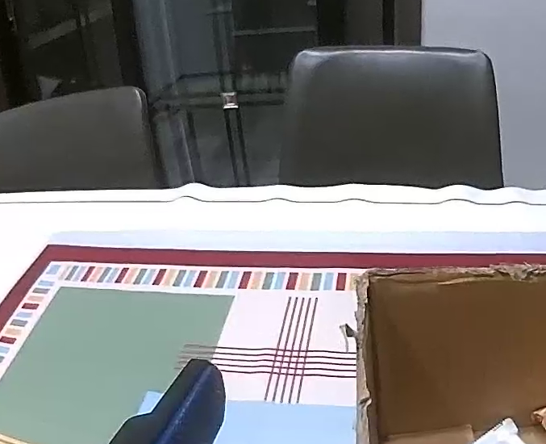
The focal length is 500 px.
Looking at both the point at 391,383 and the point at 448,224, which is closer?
the point at 391,383

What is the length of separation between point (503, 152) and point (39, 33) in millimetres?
1643

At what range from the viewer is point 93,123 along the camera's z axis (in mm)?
786

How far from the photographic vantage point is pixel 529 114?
1.205m

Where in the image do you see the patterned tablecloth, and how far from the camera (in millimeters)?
(106, 351), 439 millimeters

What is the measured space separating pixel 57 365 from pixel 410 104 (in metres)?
0.665

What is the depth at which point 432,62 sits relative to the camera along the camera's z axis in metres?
0.787

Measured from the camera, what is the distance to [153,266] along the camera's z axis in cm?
54.2

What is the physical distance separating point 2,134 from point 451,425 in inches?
33.87

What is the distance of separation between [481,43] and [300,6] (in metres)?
0.518

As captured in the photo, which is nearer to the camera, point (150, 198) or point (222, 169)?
point (150, 198)

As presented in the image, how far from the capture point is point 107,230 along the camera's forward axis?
24.56 inches

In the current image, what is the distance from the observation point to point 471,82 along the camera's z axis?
30.33 inches

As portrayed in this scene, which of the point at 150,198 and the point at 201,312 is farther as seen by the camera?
the point at 150,198

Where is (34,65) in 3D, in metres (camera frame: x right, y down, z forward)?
(-0.946, -0.577, 1.685)

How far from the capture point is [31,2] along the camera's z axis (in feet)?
5.042

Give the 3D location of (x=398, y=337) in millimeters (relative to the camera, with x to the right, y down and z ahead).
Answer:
(69, 65, 265)

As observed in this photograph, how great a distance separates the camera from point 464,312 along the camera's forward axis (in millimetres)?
250
